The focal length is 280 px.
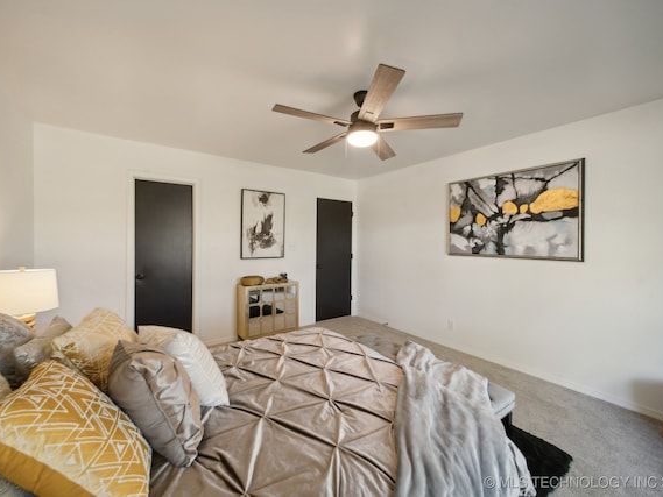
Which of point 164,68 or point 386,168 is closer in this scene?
point 164,68

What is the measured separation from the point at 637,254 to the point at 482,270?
1220 mm

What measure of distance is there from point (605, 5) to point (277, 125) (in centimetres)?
221

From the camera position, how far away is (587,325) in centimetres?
259

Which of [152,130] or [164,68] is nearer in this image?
[164,68]

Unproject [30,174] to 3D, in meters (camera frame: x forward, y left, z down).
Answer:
(2.51, 2.83, -0.70)

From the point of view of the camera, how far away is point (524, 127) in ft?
8.96

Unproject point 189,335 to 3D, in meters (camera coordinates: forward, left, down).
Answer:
(1.37, 0.72, 0.44)

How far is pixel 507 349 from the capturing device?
10.1ft

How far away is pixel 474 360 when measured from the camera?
10.6 ft

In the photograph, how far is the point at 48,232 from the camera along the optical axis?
2.65 metres

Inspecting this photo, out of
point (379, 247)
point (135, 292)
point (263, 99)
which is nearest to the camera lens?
point (263, 99)

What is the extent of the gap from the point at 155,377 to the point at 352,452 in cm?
78

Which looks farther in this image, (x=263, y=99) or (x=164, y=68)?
(x=263, y=99)

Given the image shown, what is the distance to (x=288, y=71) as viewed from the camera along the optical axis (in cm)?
182

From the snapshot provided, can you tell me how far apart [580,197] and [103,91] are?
4076 millimetres

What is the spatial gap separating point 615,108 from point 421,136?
60.1 inches

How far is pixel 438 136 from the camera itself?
2.95 m

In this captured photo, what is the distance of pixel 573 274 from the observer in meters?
2.66

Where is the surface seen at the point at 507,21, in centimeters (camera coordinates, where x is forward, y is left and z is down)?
(145, -89, -116)

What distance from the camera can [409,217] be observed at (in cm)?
412

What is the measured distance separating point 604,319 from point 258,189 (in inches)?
157

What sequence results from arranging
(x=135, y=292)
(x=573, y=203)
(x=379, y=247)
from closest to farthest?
(x=573, y=203) → (x=135, y=292) → (x=379, y=247)
